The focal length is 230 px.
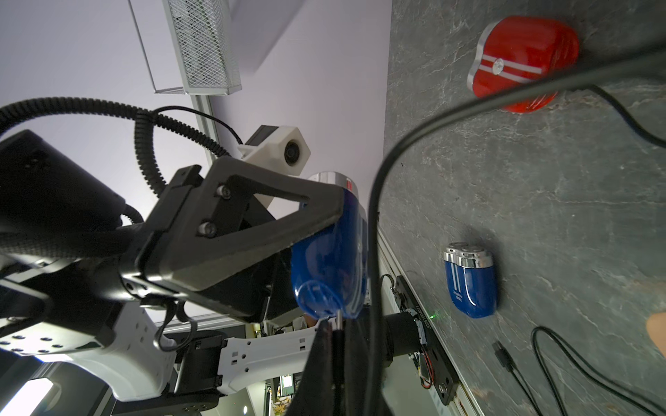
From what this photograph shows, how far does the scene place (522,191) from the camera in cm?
20.4

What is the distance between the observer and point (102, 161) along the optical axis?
514mm

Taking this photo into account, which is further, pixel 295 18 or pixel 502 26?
pixel 295 18

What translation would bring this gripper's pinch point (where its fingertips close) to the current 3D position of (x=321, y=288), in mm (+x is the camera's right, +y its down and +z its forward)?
(-6, -17, 3)

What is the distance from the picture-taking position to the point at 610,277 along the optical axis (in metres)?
0.149

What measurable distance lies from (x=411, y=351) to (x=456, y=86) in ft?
1.278

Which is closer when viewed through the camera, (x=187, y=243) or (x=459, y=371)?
(x=187, y=243)

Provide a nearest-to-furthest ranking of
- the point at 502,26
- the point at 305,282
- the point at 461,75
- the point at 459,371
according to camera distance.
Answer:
the point at 305,282 → the point at 502,26 → the point at 461,75 → the point at 459,371

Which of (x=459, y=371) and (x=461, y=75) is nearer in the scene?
(x=461, y=75)

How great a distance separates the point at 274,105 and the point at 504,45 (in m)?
0.442

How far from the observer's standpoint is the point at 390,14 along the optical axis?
0.470 m

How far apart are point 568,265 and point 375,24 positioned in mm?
496

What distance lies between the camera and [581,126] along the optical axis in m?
0.157

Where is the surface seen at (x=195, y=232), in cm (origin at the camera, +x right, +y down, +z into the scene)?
(-6.5, 1.3, 10.9)

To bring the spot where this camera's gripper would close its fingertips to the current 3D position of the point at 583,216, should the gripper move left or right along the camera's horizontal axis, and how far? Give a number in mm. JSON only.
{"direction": "right", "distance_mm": 171}

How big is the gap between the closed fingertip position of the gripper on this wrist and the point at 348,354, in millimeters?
22

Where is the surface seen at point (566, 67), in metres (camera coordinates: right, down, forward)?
(0.151, -0.081, 0.151)

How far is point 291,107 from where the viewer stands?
1.724 feet

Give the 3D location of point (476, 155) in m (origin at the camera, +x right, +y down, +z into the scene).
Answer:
(0.153, -0.048, 0.253)

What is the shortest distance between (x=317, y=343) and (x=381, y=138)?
549 millimetres

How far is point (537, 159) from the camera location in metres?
0.188

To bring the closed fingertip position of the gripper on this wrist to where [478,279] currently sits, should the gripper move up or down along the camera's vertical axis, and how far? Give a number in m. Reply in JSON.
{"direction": "down", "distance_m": 0.021}

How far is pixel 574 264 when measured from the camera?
0.554ft

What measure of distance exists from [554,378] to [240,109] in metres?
0.599

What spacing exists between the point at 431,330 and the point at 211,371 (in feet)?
1.138

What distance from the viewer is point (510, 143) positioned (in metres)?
0.210

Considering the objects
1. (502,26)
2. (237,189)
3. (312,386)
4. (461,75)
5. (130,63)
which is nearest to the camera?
(312,386)
